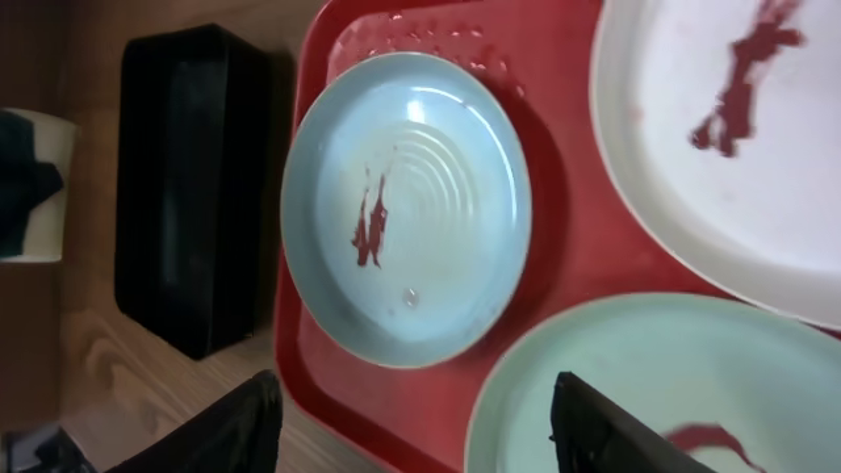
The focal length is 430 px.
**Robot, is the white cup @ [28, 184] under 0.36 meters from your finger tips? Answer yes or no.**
yes

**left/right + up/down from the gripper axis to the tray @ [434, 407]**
right 1.0 centimeters, down 13.5 centimeters

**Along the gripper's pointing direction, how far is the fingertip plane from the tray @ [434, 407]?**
12.3 centimeters

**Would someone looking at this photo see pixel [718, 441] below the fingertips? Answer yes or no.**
yes

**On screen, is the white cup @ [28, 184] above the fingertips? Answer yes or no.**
yes

